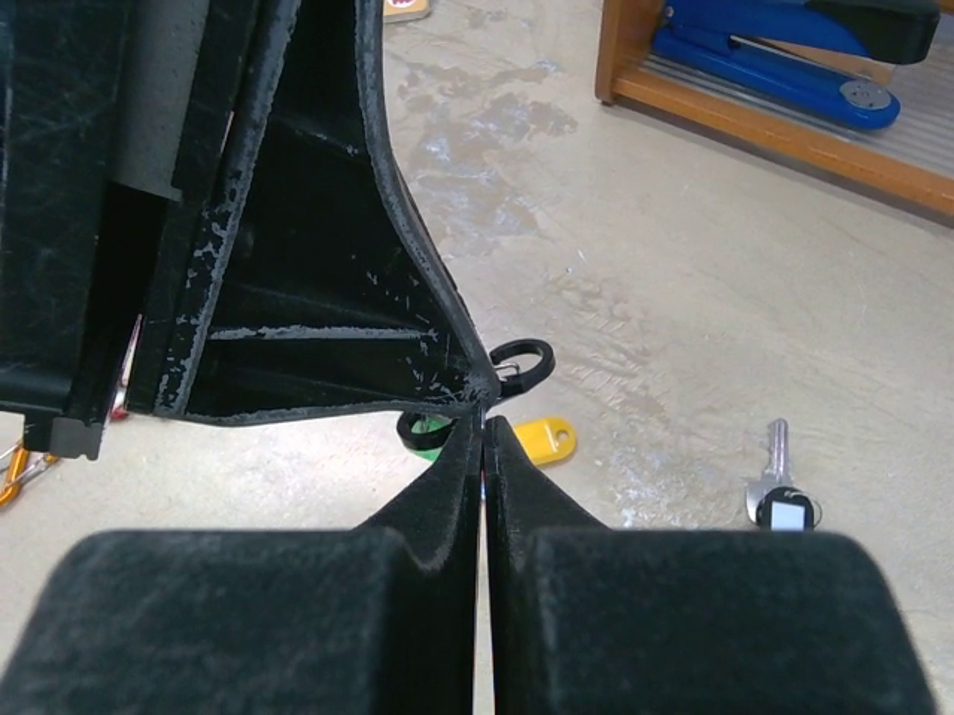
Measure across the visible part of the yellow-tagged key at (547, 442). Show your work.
Physical size ≈ 2.2 cm
Endpoints: (541, 418), (552, 462)
Size in pixels = √((552 - 541)² + (462 - 418)²) = 45 px
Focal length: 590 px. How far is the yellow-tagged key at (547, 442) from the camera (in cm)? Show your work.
Depth = focal length × physical size / size in pixels = 590 × 2.2 / 45 = 28.8 cm
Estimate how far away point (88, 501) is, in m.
0.286
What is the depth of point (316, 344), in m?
0.126
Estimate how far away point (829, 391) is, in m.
0.285
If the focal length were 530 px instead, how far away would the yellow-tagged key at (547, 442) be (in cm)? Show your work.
Depth = focal length × physical size / size in pixels = 530 × 2.2 / 45 = 25.9 cm
